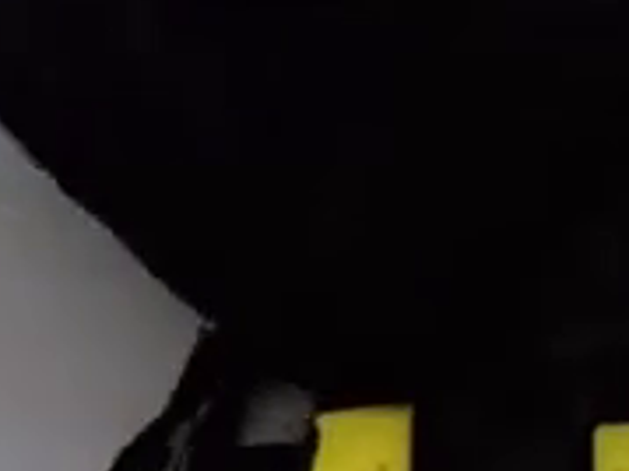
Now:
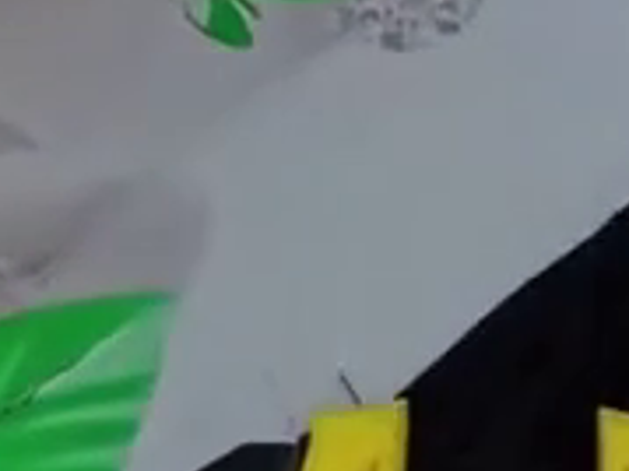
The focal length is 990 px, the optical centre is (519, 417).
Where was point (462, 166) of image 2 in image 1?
out of view
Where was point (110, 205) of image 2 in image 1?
out of view
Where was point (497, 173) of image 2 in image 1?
out of view
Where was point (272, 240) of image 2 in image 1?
out of view
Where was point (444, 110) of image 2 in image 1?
out of view
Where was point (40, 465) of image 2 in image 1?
out of view
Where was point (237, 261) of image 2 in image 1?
out of view
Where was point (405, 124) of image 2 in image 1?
out of view
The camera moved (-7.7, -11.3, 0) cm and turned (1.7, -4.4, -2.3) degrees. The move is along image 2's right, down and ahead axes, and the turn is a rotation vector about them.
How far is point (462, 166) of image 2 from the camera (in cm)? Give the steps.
Match in image 1: out of view, so can't triangulate
Depth by eye ≈ 18.1 cm
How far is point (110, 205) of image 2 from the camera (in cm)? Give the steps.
Match in image 1: out of view, so can't triangulate
Depth by eye ≈ 17.6 cm
